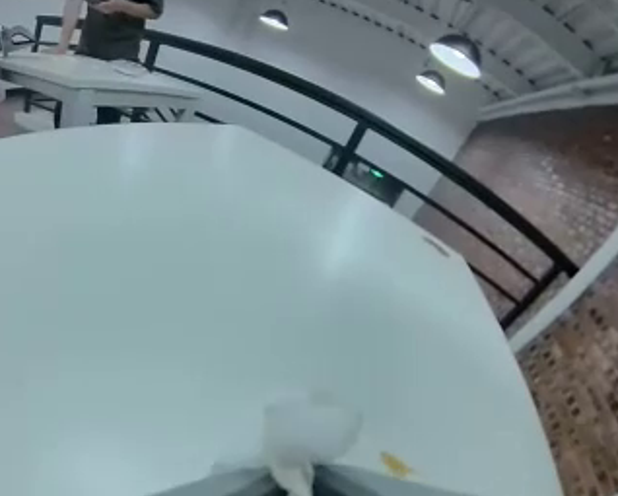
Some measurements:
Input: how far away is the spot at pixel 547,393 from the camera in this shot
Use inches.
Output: 46 in.
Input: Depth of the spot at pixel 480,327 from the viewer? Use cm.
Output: 33 cm.
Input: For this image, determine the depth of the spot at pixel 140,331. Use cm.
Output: 11 cm.
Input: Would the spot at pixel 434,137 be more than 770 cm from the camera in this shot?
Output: No.
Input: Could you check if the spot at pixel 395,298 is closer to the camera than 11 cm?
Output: No.
